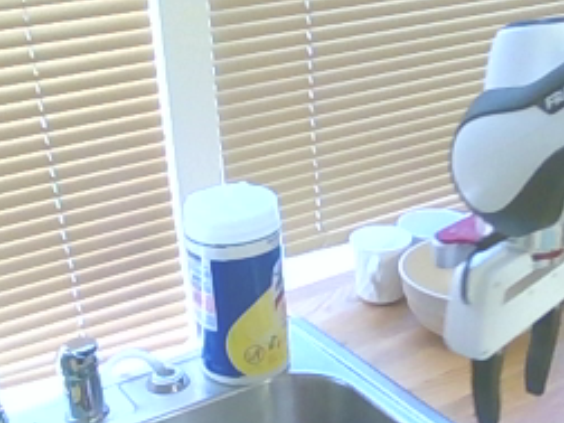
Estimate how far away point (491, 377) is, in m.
0.756
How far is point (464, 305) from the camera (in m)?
0.701
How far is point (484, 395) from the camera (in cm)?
77.1
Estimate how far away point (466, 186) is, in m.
0.602
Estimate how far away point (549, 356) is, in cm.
82.9
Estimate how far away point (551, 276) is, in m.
0.767
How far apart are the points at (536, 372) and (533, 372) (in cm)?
0.2
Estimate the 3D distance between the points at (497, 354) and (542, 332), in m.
0.105
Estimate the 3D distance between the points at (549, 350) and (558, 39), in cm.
30.7
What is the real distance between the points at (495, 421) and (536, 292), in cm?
12.3
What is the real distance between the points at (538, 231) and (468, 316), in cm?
8.9
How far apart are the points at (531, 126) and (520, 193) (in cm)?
4.5
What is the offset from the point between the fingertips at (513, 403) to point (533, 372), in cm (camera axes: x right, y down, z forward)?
2.6, -2.6, 2.4
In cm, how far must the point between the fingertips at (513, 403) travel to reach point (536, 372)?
4.4
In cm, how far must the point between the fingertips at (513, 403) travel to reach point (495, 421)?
4.8
